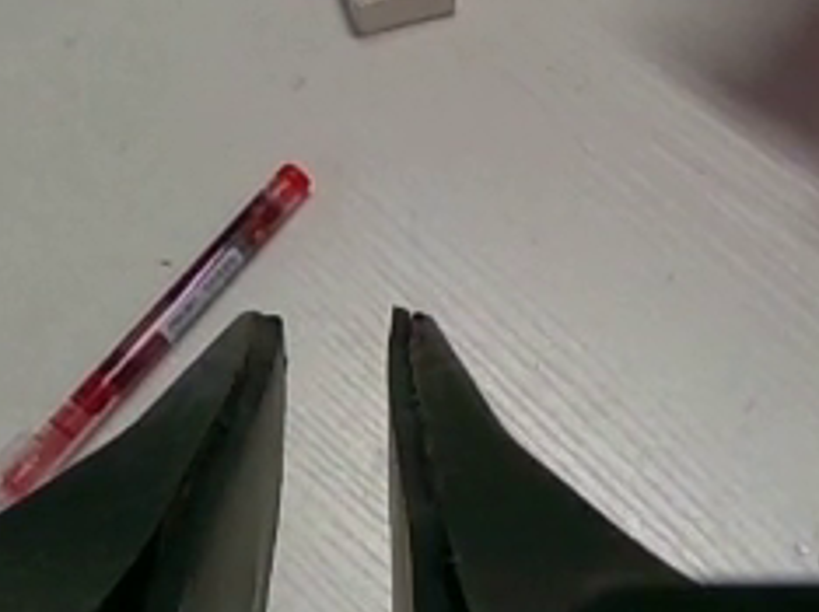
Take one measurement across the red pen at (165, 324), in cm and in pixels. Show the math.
True size ≈ 11.5 cm
Edge pixels: (3, 501), (306, 172)
Size in pixels = √((306 − 3)² + (501 − 172)²) = 447 px
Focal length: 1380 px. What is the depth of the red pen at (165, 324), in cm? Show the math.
Depth = focal length × true size / size in pixels = 1380 × 11.5 / 447 = 35.5 cm
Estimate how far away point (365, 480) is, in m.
0.34
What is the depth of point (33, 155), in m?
0.39
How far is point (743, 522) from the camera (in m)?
0.33
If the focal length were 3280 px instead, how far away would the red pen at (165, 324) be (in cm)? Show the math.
Depth = focal length × true size / size in pixels = 3280 × 11.5 / 447 = 84.4 cm
